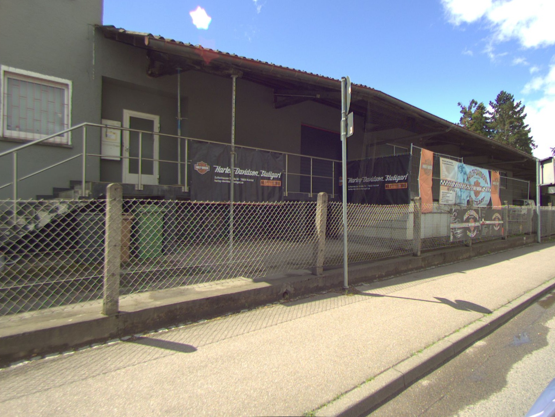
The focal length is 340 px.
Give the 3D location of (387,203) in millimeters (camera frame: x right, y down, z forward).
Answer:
(3170, -141, 9772)

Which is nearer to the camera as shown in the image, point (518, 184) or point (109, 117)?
point (109, 117)

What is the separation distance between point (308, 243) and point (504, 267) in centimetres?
486

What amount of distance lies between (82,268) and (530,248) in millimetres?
12776

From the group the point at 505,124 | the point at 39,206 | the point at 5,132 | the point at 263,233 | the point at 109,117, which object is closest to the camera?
the point at 39,206

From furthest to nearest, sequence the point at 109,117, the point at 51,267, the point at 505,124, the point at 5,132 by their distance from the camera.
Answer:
1. the point at 505,124
2. the point at 109,117
3. the point at 5,132
4. the point at 51,267

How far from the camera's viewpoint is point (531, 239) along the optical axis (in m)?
12.8

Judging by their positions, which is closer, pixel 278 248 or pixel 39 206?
pixel 39 206

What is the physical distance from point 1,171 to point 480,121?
70.2m

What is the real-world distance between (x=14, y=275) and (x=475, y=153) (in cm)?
2034

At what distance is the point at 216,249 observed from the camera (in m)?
8.43

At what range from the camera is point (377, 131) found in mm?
15295

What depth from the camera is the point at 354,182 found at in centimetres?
1066

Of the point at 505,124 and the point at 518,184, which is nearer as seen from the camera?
the point at 518,184

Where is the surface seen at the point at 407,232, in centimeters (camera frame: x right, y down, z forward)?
(356, 63, 928)

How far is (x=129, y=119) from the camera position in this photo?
910cm

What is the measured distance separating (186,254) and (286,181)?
5.26 m

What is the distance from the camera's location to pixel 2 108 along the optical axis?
280 inches

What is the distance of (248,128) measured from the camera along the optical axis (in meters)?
10.9

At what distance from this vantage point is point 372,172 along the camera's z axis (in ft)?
33.0

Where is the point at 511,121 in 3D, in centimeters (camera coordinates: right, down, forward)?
(4278, -1533, 6118)

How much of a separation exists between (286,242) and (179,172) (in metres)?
3.63

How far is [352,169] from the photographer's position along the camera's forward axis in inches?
421
